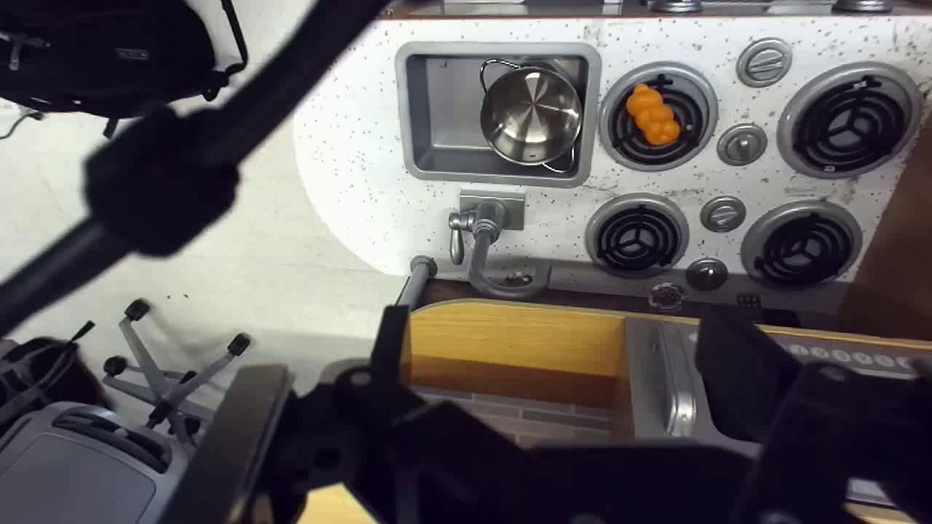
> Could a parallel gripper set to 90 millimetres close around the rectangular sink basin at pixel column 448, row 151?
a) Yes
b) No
b)
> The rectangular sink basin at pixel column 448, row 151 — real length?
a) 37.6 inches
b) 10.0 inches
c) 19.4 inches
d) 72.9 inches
b)
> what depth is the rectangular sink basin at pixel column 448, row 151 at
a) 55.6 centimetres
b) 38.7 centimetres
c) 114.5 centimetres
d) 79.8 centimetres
d)
